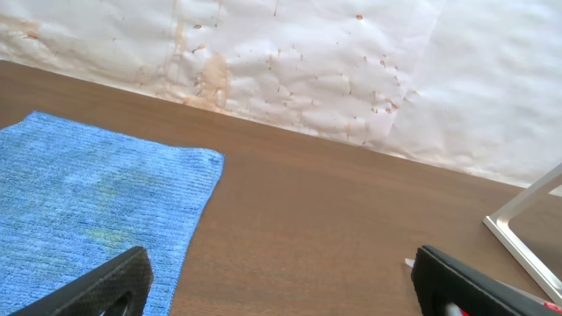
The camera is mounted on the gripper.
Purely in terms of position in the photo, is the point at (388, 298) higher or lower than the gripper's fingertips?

The point at (388, 298) is lower in the photo.

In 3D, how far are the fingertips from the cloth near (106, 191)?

Around 31.5 cm, I'd say.

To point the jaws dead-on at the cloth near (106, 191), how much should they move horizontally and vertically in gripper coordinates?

It's 21.4 cm left and 11.2 cm down in the gripper's frame.

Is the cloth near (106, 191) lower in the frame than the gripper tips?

No.

